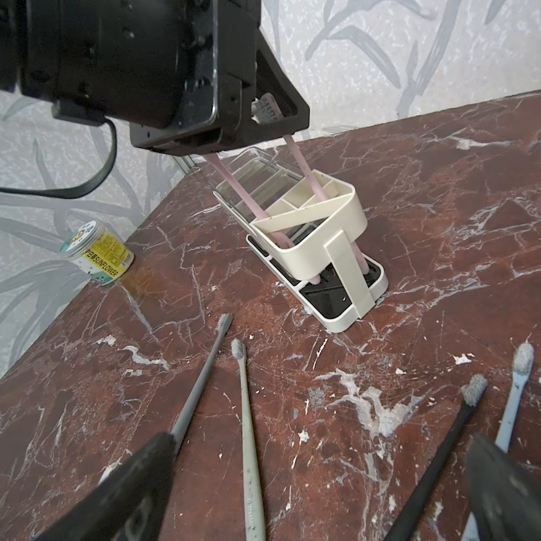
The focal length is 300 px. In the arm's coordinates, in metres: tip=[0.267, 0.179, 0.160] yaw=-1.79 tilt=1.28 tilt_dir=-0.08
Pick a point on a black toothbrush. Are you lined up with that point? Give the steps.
Black toothbrush: pixel (409, 521)
Going straight down, the gripper lands at: (411, 523)
Offset right in the picture ≈ -0.001 m
Offset up in the picture ≈ 0.002 m
Picture right, in the arm's axes = (cos(yaw), sin(yaw)) = (cos(-1.79), sin(-1.79)) = (-0.217, -0.976)
Picture up, in the arm's axes = (-sin(yaw), cos(yaw)) = (0.976, -0.217)
Move = offset right * picture right + offset up * picture up = -0.001 * (-0.217, -0.976) + 0.002 * (0.976, -0.217) = (0.002, 0.001) m
Goal = tip + move = (0.267, 0.179) + (0.002, 0.001) = (0.269, 0.180) m
Length of the move = sqrt(0.002^2 + 0.001^2) = 0.002 m
Lined up (within 0.02 m)? 0.002 < 0.02, so yes
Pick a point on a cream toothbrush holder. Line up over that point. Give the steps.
Cream toothbrush holder: pixel (322, 226)
Going straight down, the gripper lands at: (411, 523)
Offset right in the picture ≈ -0.015 m
Offset up in the picture ≈ 0.158 m
Picture right, in the arm's axes = (cos(yaw), sin(yaw)) = (cos(-1.79), sin(-1.79)) = (-0.217, -0.976)
Picture up, in the arm's axes = (-sin(yaw), cos(yaw)) = (0.976, -0.217)
Move = offset right * picture right + offset up * picture up = -0.015 * (-0.217, -0.976) + 0.158 * (0.976, -0.217) = (0.157, -0.020) m
Goal = tip + move = (0.267, 0.179) + (0.157, -0.020) = (0.424, 0.159) m
Length of the move = sqrt(0.157^2 + (-0.020)^2) = 0.158 m
Already lined up (within 0.02 m)? 0.158 >= 0.02, so no
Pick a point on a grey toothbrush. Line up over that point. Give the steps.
Grey toothbrush: pixel (250, 474)
Going straight down, the gripper lands at: (411, 523)
Offset right in the picture ≈ -0.121 m
Offset up in the picture ≈ 0.034 m
Picture right, in the arm's axes = (cos(yaw), sin(yaw)) = (cos(-1.79), sin(-1.79)) = (-0.217, -0.976)
Picture up, in the arm's axes = (-sin(yaw), cos(yaw)) = (0.976, -0.217)
Move = offset right * picture right + offset up * picture up = -0.121 * (-0.217, -0.976) + 0.034 * (0.976, -0.217) = (0.059, 0.111) m
Goal = tip + move = (0.267, 0.179) + (0.059, 0.111) = (0.326, 0.290) m
Length of the move = sqrt(0.059^2 + 0.111^2) = 0.126 m
Already lined up (within 0.02 m)? 0.126 >= 0.02, so no
